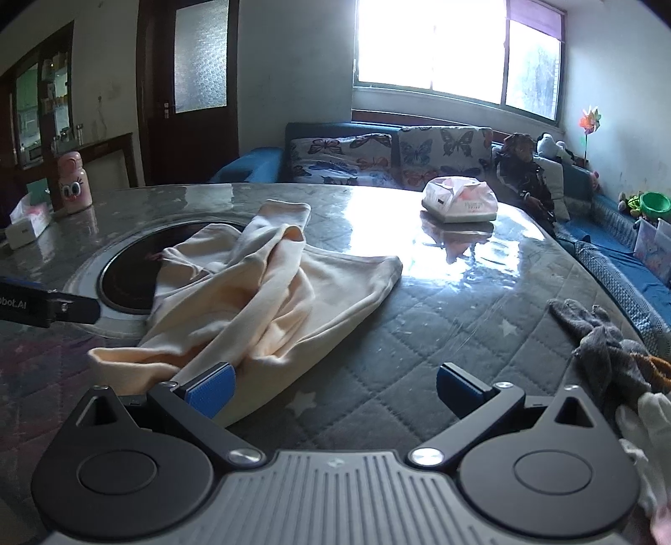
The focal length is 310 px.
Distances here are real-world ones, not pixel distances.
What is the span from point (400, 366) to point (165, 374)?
0.165 m

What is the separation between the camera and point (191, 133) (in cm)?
204.6

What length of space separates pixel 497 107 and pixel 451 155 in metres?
1.262

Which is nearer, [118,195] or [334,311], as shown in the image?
[334,311]

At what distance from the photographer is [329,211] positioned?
1.648 feet

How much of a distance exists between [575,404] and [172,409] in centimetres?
11.2

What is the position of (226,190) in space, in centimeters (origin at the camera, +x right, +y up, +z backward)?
(-22.6, 20.6, -59.9)

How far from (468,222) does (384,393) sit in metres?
0.390

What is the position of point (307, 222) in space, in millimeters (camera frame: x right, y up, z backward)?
(-41, 100, -455)

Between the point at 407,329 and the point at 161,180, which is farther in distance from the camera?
the point at 161,180

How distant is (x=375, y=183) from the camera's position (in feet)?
5.326

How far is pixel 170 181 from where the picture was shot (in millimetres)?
2248

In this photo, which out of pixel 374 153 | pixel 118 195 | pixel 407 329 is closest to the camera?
pixel 407 329

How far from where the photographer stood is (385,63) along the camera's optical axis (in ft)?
7.056

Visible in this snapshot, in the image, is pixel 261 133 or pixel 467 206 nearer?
pixel 467 206

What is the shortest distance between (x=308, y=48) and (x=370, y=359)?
2.124 meters

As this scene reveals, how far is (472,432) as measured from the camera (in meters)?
0.063

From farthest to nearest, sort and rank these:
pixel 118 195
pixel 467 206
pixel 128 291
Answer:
1. pixel 118 195
2. pixel 467 206
3. pixel 128 291

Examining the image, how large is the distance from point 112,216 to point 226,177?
32.99 inches

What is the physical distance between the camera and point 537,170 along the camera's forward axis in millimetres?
1531

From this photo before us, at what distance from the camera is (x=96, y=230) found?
1.483ft

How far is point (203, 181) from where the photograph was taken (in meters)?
2.225

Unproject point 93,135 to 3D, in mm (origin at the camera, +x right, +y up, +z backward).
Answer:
(-2041, 1307, -1796)
